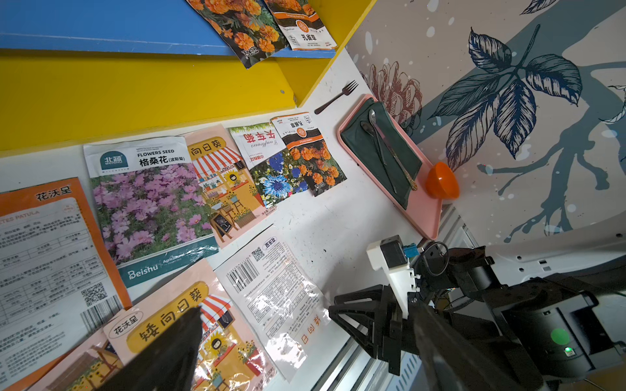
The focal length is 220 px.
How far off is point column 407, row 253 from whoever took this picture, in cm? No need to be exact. 29 cm
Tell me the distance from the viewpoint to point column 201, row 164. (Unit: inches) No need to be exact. 13 in
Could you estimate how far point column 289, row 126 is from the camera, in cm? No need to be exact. 46 cm
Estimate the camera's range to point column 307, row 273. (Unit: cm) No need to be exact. 37 cm
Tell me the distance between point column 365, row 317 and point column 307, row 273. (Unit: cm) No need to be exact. 11 cm
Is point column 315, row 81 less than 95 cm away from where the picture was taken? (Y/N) Y
